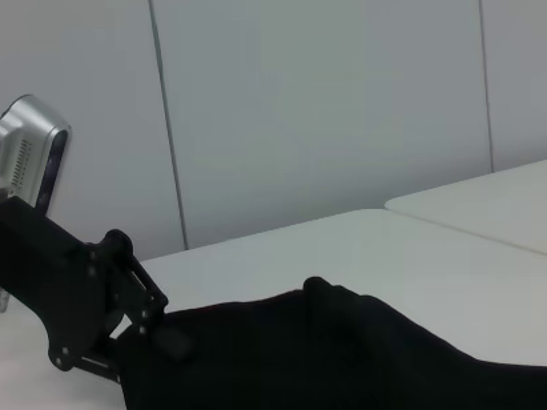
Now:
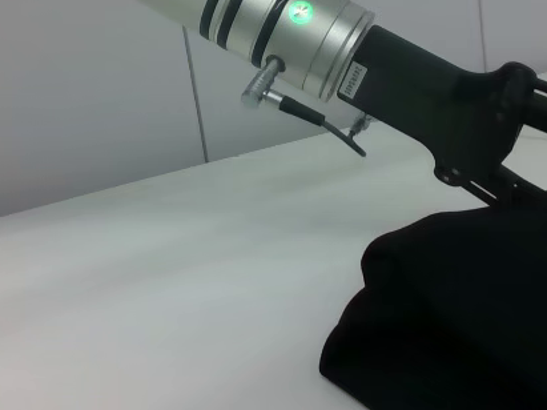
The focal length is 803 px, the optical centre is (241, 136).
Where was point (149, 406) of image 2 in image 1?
out of view
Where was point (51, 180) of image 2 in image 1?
hidden
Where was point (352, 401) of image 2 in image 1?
out of view
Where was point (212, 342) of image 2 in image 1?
out of view
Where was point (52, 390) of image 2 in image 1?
out of view
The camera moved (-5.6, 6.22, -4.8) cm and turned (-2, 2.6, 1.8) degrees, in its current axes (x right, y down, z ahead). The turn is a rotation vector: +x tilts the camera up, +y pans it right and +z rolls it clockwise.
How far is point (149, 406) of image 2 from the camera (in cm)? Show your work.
In image 1: out of view, so can't triangulate
Estimated depth ≈ 37.1 cm
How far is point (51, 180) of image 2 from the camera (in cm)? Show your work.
In image 1: hidden, so can't triangulate
Estimated depth ≈ 85.6 cm
